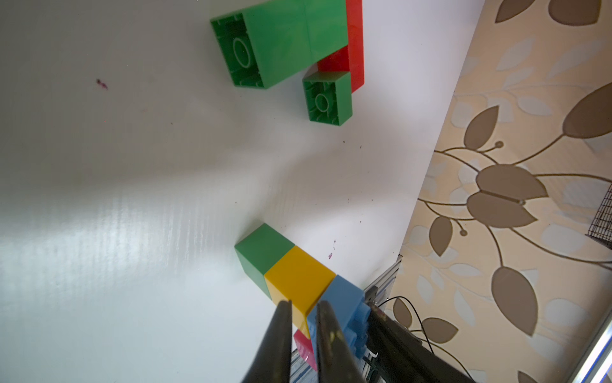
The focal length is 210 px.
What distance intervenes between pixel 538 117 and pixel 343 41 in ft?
2.04

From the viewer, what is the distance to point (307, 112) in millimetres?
177

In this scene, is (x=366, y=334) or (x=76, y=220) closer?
(x=76, y=220)

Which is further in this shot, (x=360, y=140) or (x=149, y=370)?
(x=360, y=140)

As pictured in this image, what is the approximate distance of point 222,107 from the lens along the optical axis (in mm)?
126

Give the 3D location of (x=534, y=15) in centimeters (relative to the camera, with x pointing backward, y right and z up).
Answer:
(-48.5, 52.3, 37.6)

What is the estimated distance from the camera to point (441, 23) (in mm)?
333

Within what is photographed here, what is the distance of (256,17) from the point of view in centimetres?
9.5

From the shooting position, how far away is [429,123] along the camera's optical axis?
442mm

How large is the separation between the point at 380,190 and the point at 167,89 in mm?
322

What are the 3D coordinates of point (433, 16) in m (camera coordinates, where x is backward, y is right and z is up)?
(-0.304, 0.183, 0.234)

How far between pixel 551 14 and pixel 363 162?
60.2 centimetres

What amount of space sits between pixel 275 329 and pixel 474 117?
0.70m

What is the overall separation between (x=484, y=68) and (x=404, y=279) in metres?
0.60

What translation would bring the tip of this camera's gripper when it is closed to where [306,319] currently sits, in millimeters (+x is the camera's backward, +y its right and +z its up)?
(-31, 1, -21)

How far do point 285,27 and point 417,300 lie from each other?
77.1cm

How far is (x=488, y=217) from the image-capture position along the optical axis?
54.8cm

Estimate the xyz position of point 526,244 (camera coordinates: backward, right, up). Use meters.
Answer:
(-0.504, 0.526, -0.117)

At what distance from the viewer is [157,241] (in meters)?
0.12

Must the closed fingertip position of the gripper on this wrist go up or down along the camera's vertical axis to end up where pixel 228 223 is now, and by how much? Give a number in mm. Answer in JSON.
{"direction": "up", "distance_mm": 29}

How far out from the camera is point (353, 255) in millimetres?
358

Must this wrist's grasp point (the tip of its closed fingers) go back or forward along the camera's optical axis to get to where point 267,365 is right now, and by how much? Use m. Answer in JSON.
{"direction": "back", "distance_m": 0.035}

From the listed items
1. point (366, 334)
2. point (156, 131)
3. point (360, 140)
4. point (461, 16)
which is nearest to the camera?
point (156, 131)

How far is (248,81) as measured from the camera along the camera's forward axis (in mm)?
118

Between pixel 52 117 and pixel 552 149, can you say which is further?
pixel 552 149

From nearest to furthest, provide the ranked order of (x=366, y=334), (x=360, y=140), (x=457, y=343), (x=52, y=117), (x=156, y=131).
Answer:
1. (x=52, y=117)
2. (x=156, y=131)
3. (x=366, y=334)
4. (x=360, y=140)
5. (x=457, y=343)

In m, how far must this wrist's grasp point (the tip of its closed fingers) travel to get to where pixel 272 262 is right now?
0.06
